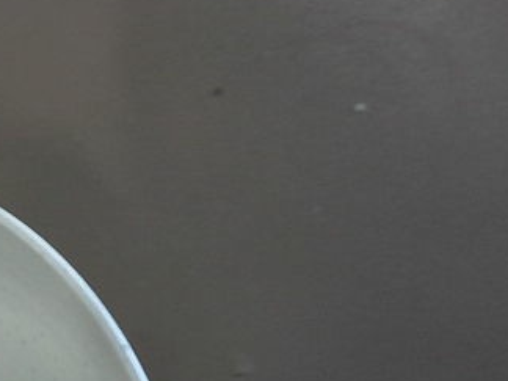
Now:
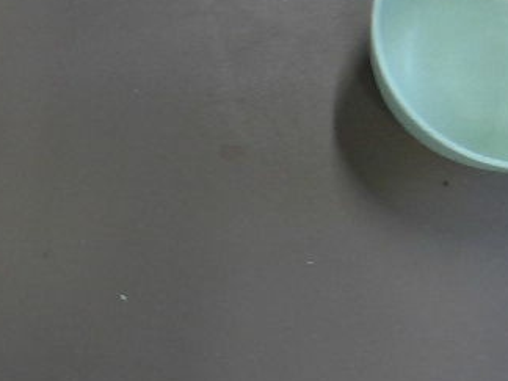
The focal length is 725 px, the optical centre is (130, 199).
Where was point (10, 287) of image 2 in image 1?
[176, 151]
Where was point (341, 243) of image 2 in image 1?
out of view
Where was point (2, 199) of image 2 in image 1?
[130, 40]
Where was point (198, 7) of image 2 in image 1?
out of view
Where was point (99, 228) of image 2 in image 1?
[281, 23]
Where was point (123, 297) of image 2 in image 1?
[352, 106]
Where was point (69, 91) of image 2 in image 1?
out of view
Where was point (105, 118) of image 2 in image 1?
out of view
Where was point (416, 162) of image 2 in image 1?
out of view
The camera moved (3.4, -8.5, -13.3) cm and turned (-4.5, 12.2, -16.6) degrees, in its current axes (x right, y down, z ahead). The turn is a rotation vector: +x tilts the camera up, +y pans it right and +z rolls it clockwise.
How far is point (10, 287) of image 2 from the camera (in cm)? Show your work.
Match in image 1: (176, 151)
Lens distortion: small
Without the rotation = (176, 151) rotated by (4.5, -12.2, 16.6) degrees = (43, 86)
Disparity in y = 86 - 287 = -201 px
Pixels from centre = 86 - 199 = -113 px
Depth = (focal length · move down - pixels from centre · move ahead) / disparity = (725 · (-8.5) - (-113) · (-13.3)) / (-201) = (-6162.5 - 1502.9) / (-201) = -7665.4 / (-201) = 38.1 cm
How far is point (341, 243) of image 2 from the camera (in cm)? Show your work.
Match in image 1: out of view, so can't triangulate
Depth ≈ 37.3 cm
